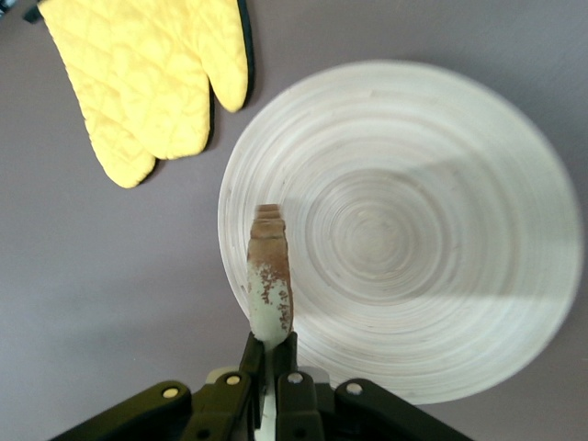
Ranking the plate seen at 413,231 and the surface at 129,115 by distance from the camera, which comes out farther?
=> the surface at 129,115
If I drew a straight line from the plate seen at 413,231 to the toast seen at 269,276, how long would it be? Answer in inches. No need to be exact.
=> approx. 8 inches
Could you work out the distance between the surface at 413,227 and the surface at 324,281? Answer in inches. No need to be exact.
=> approx. 4 inches
